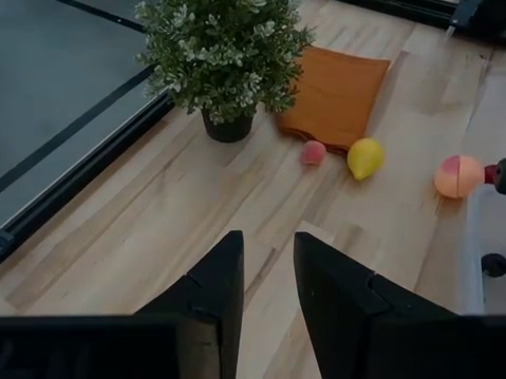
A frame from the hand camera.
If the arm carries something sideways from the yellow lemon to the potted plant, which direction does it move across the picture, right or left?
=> left
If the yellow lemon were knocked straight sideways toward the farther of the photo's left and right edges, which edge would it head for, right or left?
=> left
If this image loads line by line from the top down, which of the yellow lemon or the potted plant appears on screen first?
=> the potted plant
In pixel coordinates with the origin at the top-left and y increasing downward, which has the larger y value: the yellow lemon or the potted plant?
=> the yellow lemon
